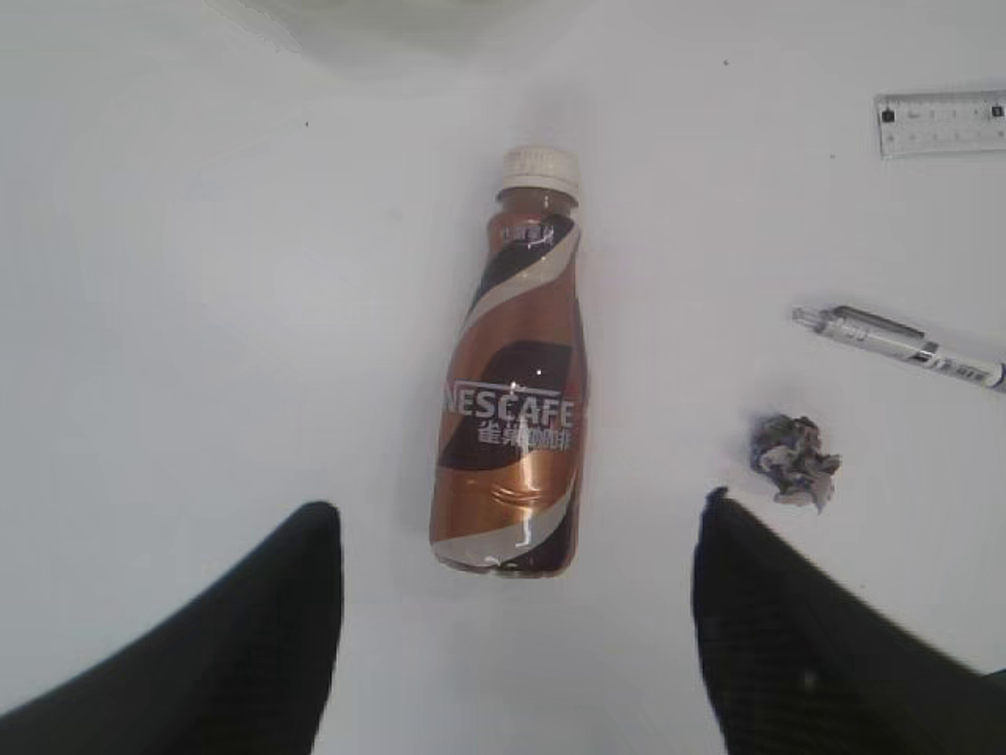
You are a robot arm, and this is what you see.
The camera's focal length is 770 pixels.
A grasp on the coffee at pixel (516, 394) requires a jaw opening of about 5 centimetres.
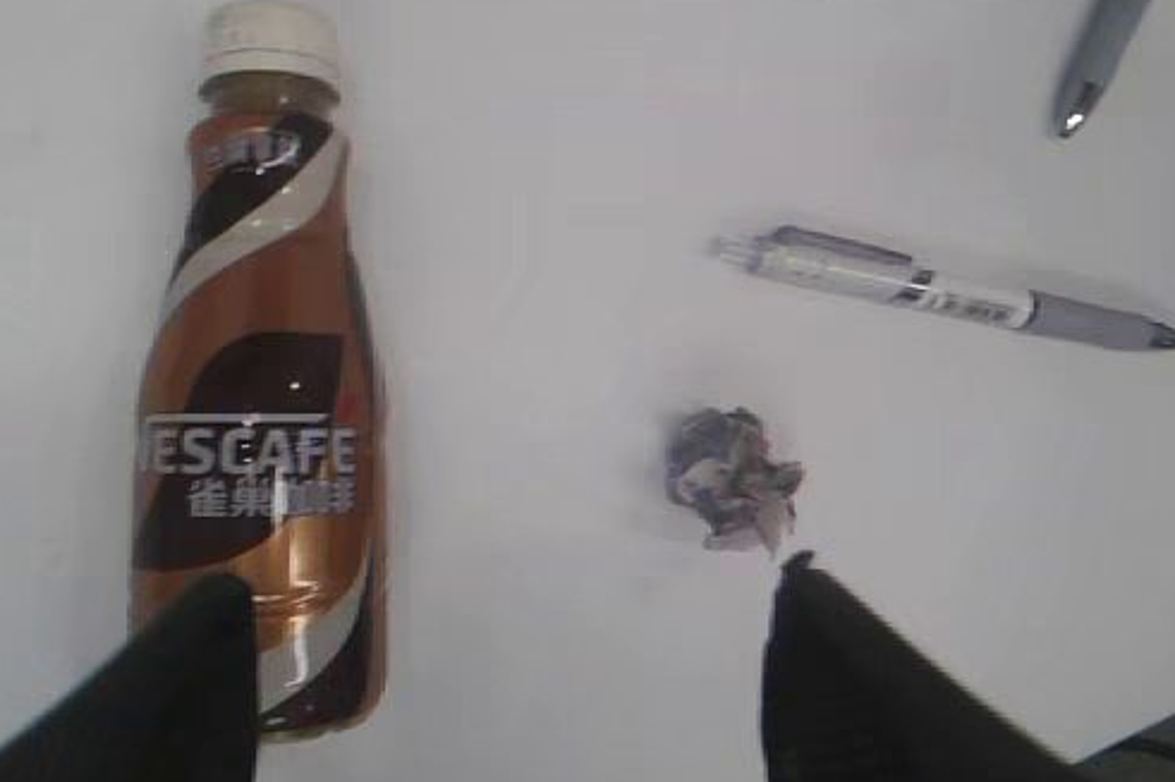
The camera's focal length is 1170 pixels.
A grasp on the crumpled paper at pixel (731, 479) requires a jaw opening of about 4 centimetres.
